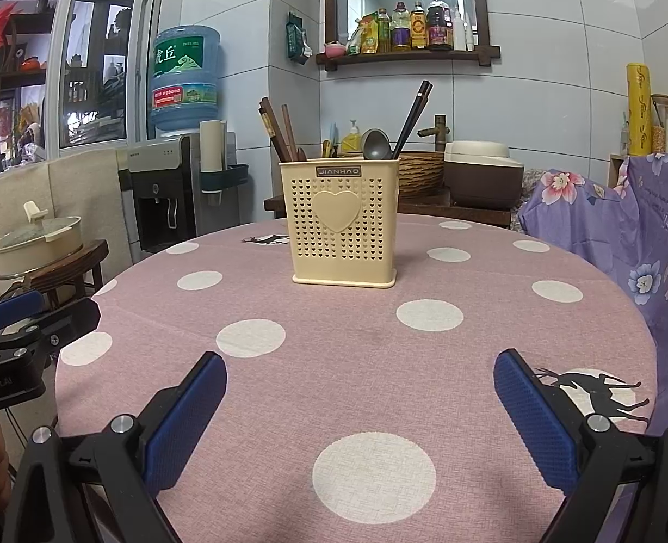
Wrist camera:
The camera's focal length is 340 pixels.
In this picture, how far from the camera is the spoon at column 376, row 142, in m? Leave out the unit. 0.391
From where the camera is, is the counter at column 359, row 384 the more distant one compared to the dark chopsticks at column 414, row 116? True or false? False.
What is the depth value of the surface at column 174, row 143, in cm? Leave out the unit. 91.2
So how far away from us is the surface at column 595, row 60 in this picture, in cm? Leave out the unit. 82.7
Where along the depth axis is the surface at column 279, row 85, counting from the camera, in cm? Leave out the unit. 108.3
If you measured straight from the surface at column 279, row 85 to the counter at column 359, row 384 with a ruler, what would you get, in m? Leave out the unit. 1.157
